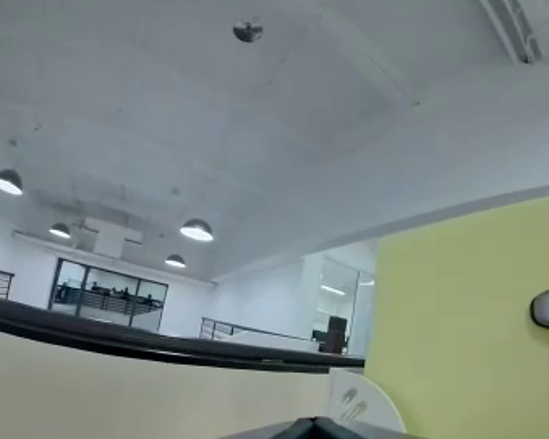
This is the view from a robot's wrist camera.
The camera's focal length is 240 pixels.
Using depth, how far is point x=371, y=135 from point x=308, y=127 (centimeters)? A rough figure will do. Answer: 82 cm.
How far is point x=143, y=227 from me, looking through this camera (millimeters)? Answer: 6080 mm.
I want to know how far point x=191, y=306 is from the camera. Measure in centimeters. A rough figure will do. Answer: 614 cm.
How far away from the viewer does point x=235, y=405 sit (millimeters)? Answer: 359 mm.
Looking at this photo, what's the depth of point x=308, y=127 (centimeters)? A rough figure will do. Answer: 319 cm.
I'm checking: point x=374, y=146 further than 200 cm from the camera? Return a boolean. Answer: True
